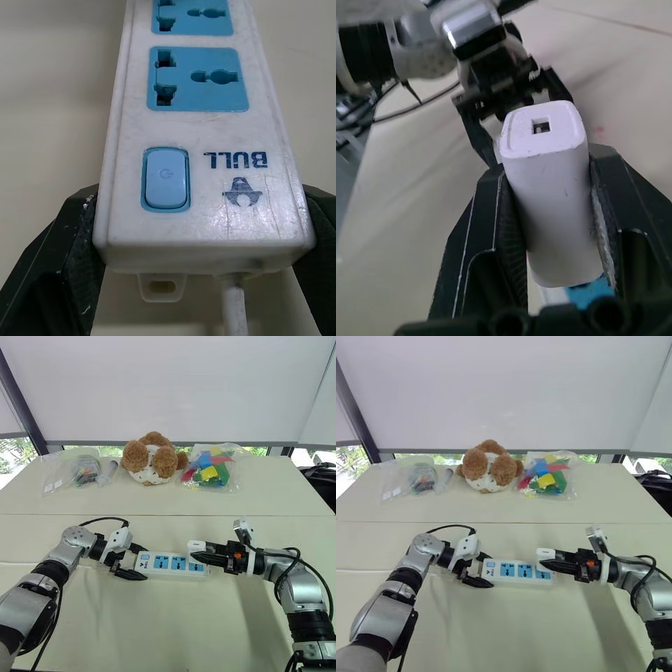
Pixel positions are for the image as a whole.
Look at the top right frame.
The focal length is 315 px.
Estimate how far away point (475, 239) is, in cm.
6.5
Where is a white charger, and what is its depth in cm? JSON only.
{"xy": [550, 198], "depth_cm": 7.8}
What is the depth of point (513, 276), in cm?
6.7
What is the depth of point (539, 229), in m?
0.082
